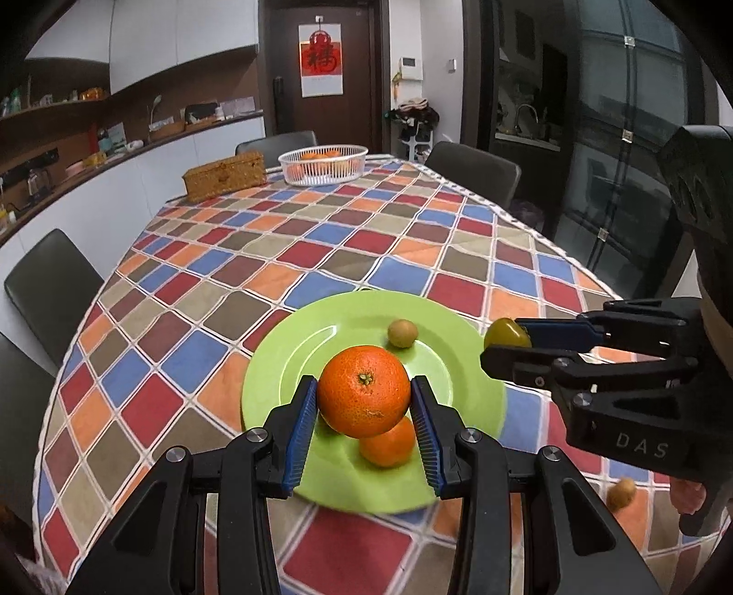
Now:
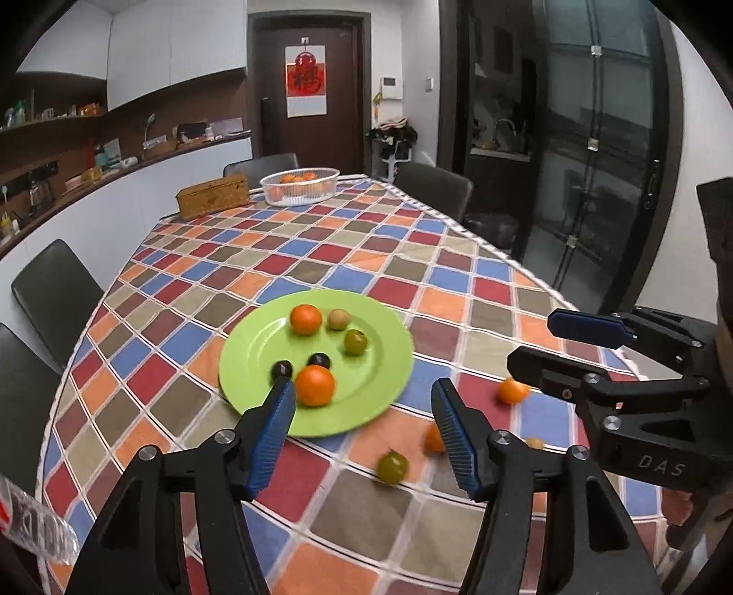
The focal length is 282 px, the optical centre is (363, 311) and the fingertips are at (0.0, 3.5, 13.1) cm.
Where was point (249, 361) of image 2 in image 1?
[282, 391]
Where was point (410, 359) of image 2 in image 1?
[501, 388]
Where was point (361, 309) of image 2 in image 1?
[428, 317]
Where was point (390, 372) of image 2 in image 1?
[482, 410]
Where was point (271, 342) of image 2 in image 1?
[311, 364]
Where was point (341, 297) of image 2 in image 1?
[397, 301]
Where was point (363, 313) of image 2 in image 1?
[432, 324]
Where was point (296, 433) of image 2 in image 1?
[361, 509]
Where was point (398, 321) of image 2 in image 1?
[476, 333]
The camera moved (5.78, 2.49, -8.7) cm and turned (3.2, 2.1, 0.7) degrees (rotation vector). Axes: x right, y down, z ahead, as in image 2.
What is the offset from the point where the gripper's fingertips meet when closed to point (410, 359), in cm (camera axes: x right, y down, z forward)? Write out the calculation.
In image 1: (501, 388)
Lens distortion: too large to triangulate
Estimated depth ≈ 29.2 cm
Right of the camera = (x − centre x) × depth ÷ focal length = (410 − 363) × 29.2 ÷ 282 = 4.9 cm
Down from the camera = (y − centre y) × depth ÷ focal length = (359 − 311) × 29.2 ÷ 282 = 5.0 cm
Offset = (right, down, depth) − fingertips = (4.9, 5.0, 29.2) − (0.0, 3.5, 13.1) = (4.9, 1.5, 16.1) cm
If I closed now, would that point be between the fingertips? no
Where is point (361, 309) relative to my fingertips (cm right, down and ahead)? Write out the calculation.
In image 1: (428, 317)
Lens distortion: small
Corrected for the turn = (428, 317) rotated by (-3.2, -2.1, -0.7) degrees = (418, 332)
Shift in x = 418 − 361 = 57 px
Pixels from centre = 418 − 363 = 55 px
Depth = (focal length × move right − pixels from centre × move ahead) ÷ shift = (282 × 5.78 − 55 × (-8.7)) ÷ 57 = (1629.96 − (-478.5)) ÷ 57 = 2108.46 ÷ 57 = 37.0 cm
Right of the camera = (x − centre x) × depth ÷ focal length = (361 − 363) × 37.0 ÷ 282 = -0.3 cm
Down from the camera = (y − centre y) × depth ÷ focal length = (309 − 311) × 37.0 ÷ 282 = -0.3 cm
Offset = (right, down, depth) − fingertips = (-0.3, -0.3, 37.0) − (0.0, 3.5, 13.1) = (-0.3, -3.8, 23.9) cm
If I closed now, would that point be between the fingertips? no
